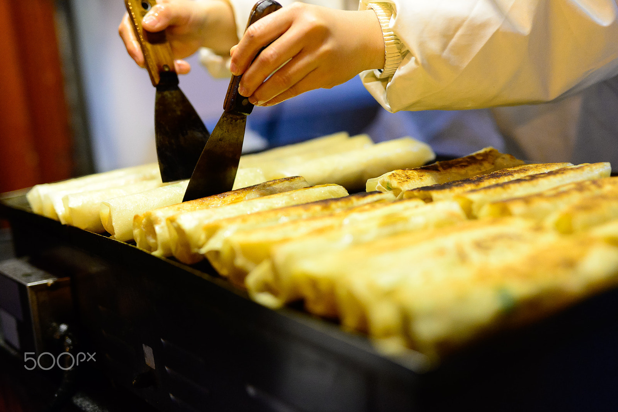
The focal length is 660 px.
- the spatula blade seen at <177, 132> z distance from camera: 23 in.
